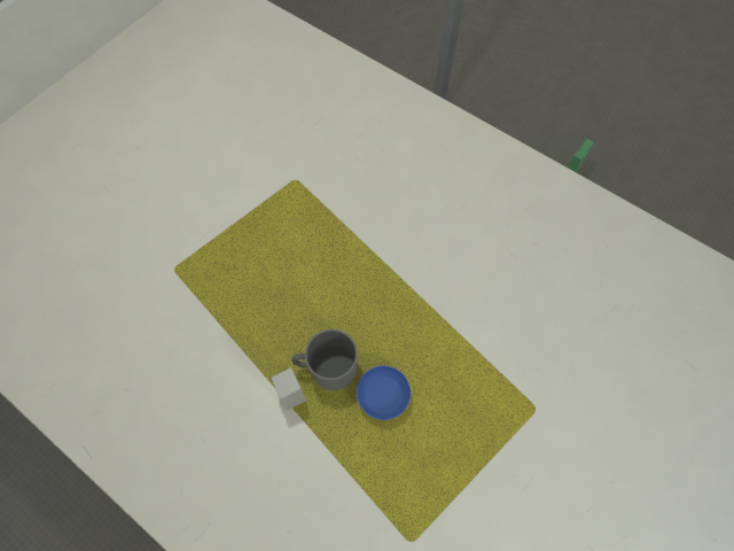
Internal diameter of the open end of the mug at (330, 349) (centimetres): 8.2
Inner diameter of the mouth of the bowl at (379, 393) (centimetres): 9.2
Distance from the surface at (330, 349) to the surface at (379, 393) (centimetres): 12.0
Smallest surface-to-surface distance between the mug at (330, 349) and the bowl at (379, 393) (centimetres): 1.3
